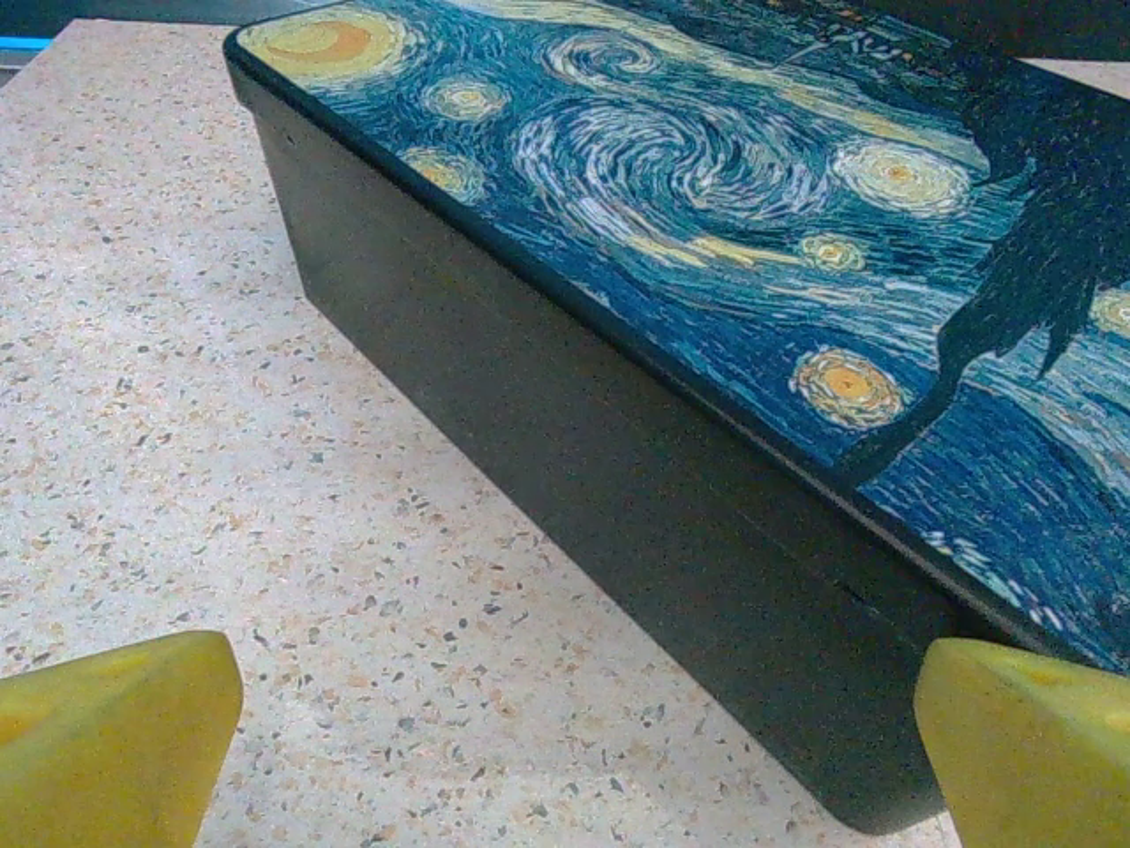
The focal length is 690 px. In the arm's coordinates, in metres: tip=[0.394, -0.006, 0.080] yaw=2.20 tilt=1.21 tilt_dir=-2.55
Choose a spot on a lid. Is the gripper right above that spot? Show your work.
Lid: pixel (844, 221)
Where the gripper would land: (549, 803)
Error right in the picture ~ 0.053 m
Error up in the picture ~ 0.089 m
Picture right, in the arm's axes = (cos(yaw), sin(yaw)) = (cos(2.20), sin(2.20)) = (-0.589, 0.808)
Picture up, in the arm's axes = (-sin(yaw), cos(yaw)) = (-0.808, -0.589)
Move = error right * picture right + error up * picture up = 0.053 * (-0.589, 0.808) + 0.089 * (-0.808, -0.589) = (-0.103, -0.010) m
Target = tip + move = (0.394, -0.006) + (-0.103, -0.010) = (0.291, -0.016) m
Length of the move = sqrt((-0.103)**2 + (-0.010)**2) = 0.103 m
Lined up (within 0.02 m)? 0.103 >= 0.02, so no
